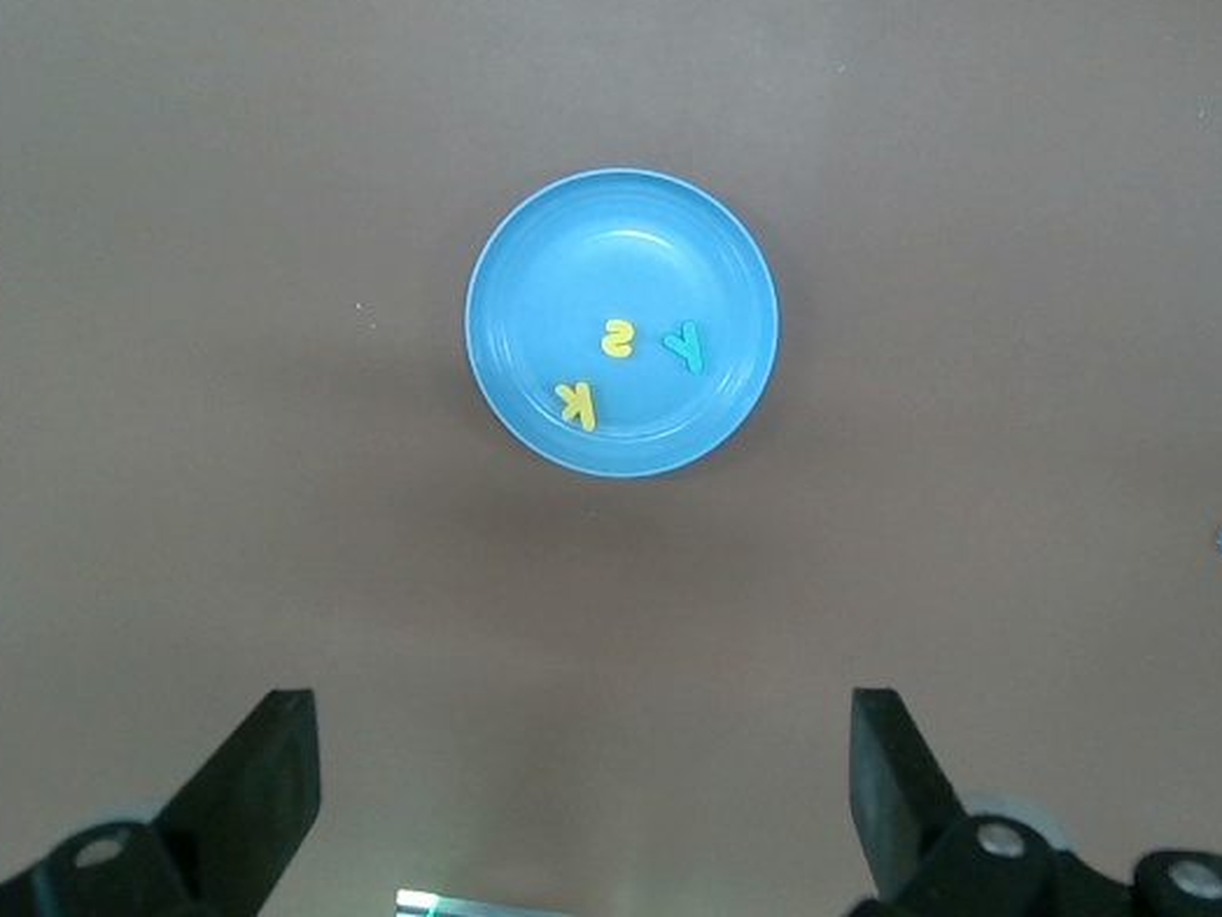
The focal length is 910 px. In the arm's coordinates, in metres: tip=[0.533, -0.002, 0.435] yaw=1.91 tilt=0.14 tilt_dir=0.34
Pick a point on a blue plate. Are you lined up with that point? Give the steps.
Blue plate: pixel (623, 297)
Spot straight below the gripper: (627, 313)
Error right in the picture ≈ -0.003 m
Error up in the picture ≈ 0.010 m
Picture right, in the arm's axes = (cos(yaw), sin(yaw)) = (cos(1.91), sin(1.91)) = (-0.333, 0.943)
Picture up, in the arm's axes = (-sin(yaw), cos(yaw)) = (-0.943, -0.333)
Move = error right * picture right + error up * picture up = -0.003 * (-0.333, 0.943) + 0.010 * (-0.943, -0.333) = (-0.008, -0.006) m
Goal = tip + move = (0.533, -0.002) + (-0.008, -0.006) = (0.525, -0.008) m
Length of the move = sqrt((-0.008)^2 + (-0.006)^2) = 0.010 m
Lined up (within 0.02 m)? 0.010 < 0.02, so yes
